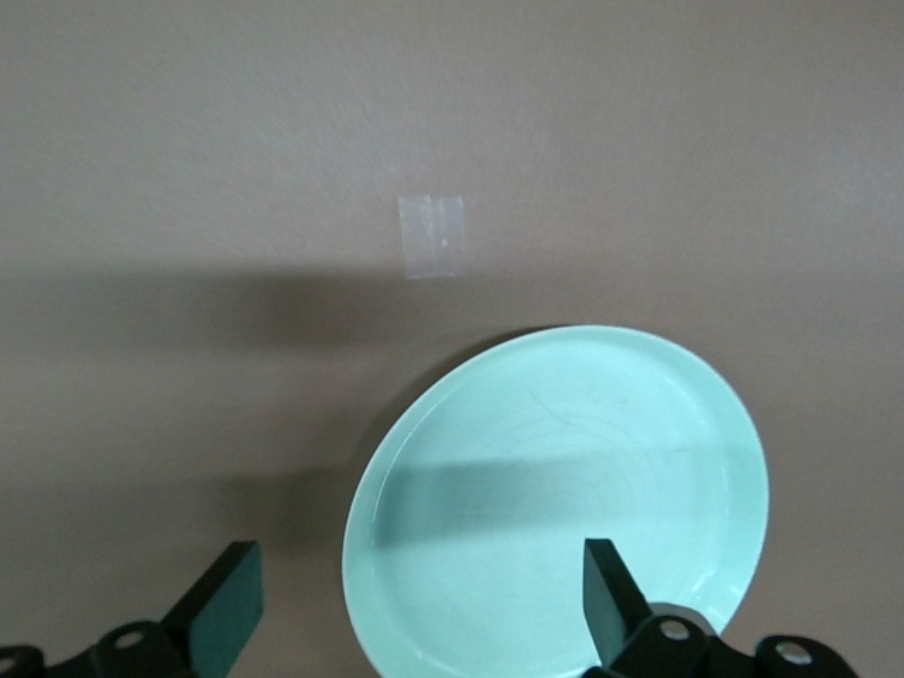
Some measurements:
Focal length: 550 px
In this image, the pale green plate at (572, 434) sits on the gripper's right.
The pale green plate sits 9.0 inches from the camera.
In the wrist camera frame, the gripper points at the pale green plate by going up.
